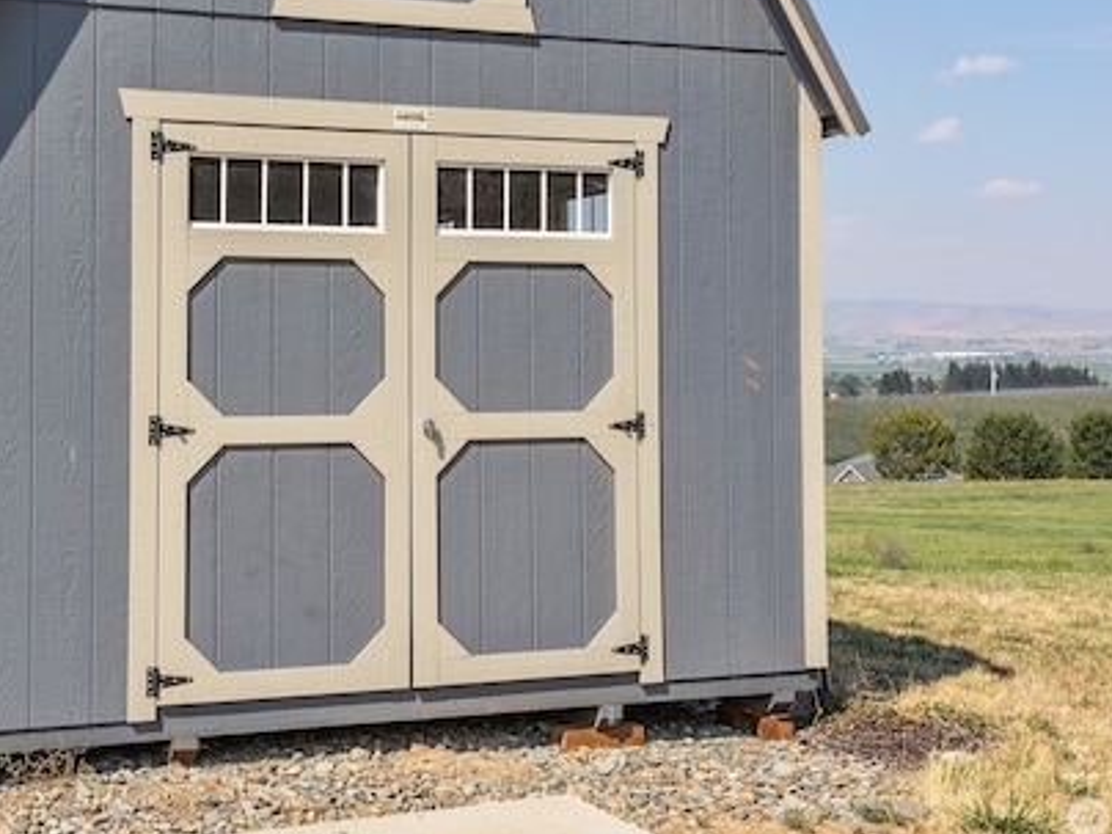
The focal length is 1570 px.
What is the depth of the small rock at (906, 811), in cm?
556.6
